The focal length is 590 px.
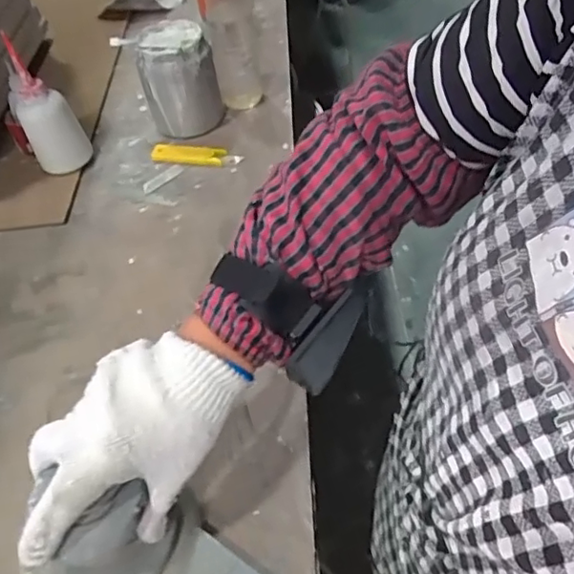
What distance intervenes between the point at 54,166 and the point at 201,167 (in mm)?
171

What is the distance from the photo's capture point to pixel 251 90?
2.453 feet

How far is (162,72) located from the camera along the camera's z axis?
0.66 metres

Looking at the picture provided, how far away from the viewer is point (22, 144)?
2.359 ft

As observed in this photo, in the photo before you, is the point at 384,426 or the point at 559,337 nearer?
the point at 559,337

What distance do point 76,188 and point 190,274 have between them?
0.19 meters

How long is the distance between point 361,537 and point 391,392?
0.29 metres

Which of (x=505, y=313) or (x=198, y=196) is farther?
(x=198, y=196)

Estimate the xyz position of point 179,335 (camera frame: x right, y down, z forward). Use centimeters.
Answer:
(-6.8, 3.0, 38.1)

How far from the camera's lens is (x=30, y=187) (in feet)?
2.27

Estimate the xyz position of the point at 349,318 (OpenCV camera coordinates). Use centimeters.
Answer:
(4.1, 2.0, 39.7)

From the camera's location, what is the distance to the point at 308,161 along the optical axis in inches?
15.10

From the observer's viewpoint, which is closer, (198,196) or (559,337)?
(559,337)

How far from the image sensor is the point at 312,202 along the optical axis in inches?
14.94

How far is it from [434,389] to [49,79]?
777 millimetres

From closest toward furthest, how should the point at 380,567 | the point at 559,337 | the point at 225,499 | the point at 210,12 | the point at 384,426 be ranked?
the point at 559,337
the point at 225,499
the point at 380,567
the point at 210,12
the point at 384,426

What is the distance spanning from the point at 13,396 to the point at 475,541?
1.342ft

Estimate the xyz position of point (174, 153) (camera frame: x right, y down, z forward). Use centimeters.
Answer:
(-13.5, -16.1, 70.6)

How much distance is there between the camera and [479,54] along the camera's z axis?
0.30 metres

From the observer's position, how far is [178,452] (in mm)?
370

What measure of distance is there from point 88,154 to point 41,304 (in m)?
0.21

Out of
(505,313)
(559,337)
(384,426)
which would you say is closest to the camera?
(559,337)

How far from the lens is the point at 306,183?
382 mm
